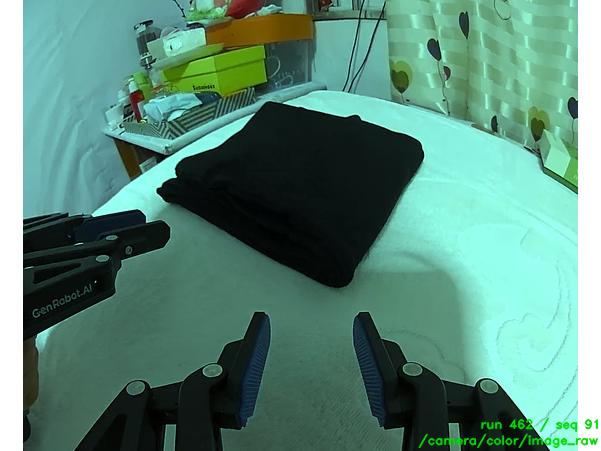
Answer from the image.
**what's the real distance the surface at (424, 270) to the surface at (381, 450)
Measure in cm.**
11.8 cm

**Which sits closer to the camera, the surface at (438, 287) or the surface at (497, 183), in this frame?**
the surface at (438, 287)

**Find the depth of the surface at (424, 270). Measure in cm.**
16.4 cm

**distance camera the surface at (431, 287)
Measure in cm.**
15.3 cm

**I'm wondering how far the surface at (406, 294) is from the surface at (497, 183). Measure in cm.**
20.5 cm

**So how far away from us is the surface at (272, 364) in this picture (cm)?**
12.7 cm

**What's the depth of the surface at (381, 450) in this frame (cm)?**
8.6 cm

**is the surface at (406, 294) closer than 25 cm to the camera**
yep

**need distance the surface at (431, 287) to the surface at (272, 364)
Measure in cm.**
11.0 cm

